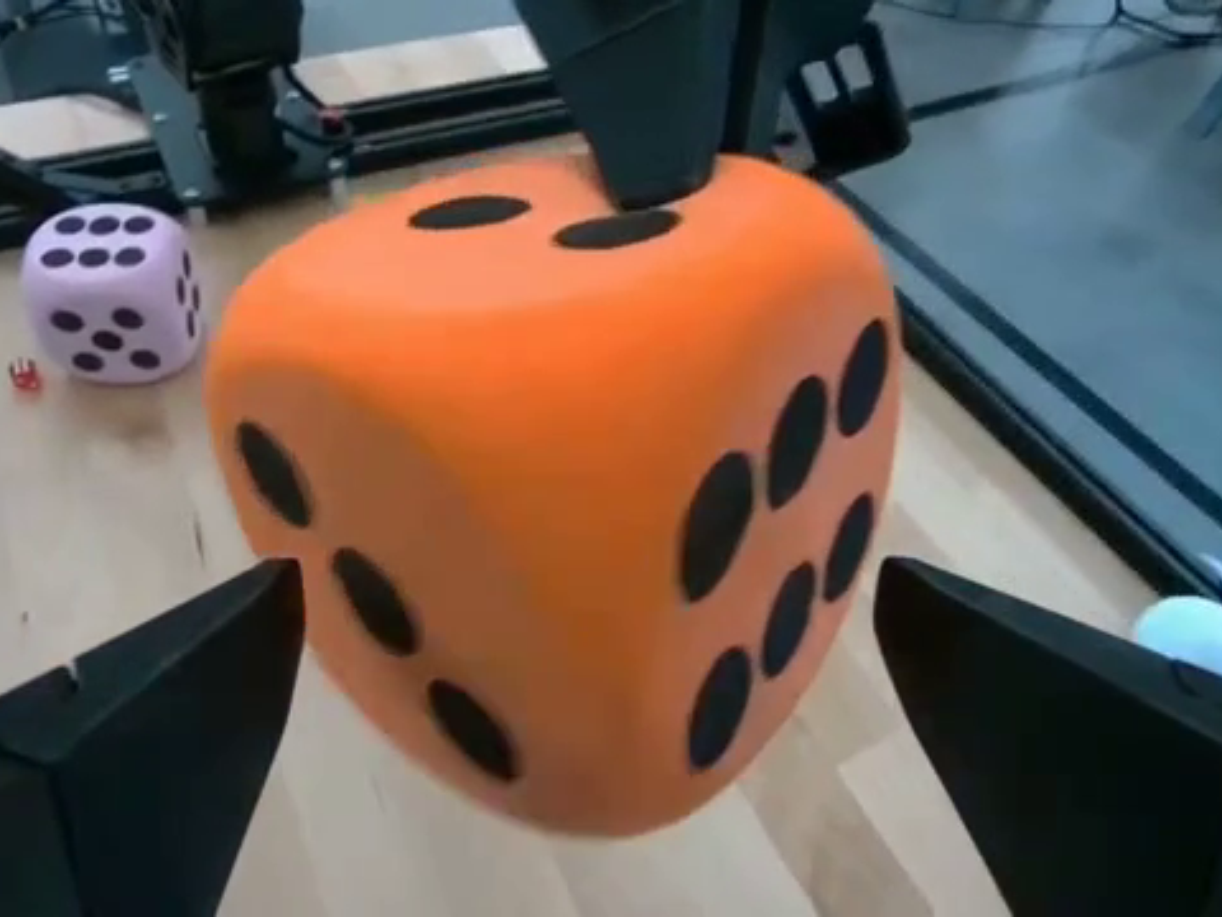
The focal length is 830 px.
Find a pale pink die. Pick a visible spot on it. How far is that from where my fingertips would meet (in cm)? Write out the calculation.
Where the fingertips would meet: pixel (604, 596), depth: about 10.9 cm
Pale pink die: pixel (110, 284), depth: about 44.9 cm
Ahead = object depth - fingertip depth = 44.9 - 10.9 = 34.0 cm
Right of the fingertips: about -23.6 cm
Down from the fingertips: about -11.2 cm
Distance = sqrt(ahead^2 + right^2 + down^2) = sqrt(34.0^2 + (-23.6)^2 + (-11.2)^2) = 42.9 cm
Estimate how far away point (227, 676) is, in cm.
8.5
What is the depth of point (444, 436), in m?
0.089
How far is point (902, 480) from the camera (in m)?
0.511
